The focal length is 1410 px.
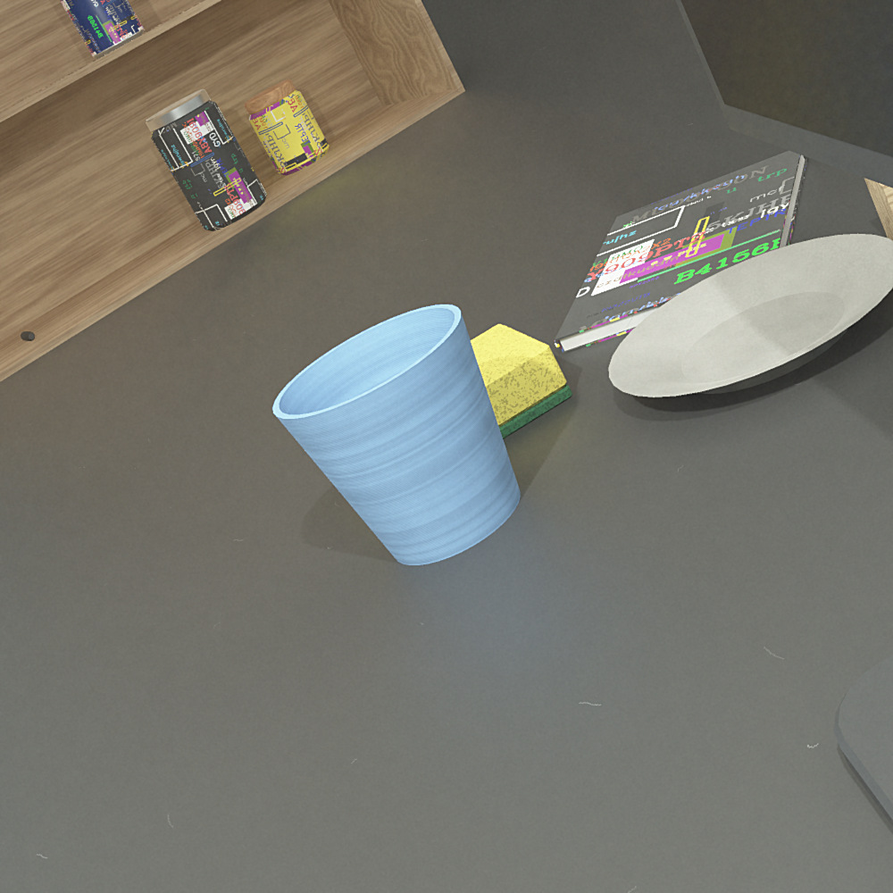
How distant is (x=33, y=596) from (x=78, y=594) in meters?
0.049

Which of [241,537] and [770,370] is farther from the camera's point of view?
[241,537]

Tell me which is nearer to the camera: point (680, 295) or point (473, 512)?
point (473, 512)

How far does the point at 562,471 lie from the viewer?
0.629m

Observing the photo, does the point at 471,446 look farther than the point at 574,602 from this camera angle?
Yes

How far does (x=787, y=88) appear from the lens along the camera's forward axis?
41.4 cm

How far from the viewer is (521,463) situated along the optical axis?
0.659 m

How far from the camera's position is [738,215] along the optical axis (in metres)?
0.791

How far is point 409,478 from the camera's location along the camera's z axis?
1.918 feet

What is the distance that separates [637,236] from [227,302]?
56.6 centimetres

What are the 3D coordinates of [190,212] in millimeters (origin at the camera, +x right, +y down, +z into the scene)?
(-331, -303, 1826)

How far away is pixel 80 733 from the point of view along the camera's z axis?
0.629 meters

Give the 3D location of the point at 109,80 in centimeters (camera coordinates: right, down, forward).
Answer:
(-42.0, -45.6, 175.9)

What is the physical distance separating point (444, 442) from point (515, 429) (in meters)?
0.117

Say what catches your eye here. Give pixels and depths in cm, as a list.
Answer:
- plate (755, 318): 66.5 cm
- book (683, 246): 78.9 cm

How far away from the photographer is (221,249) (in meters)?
1.590

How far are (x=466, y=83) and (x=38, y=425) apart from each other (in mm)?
821

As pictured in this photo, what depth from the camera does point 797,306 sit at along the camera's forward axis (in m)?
0.653
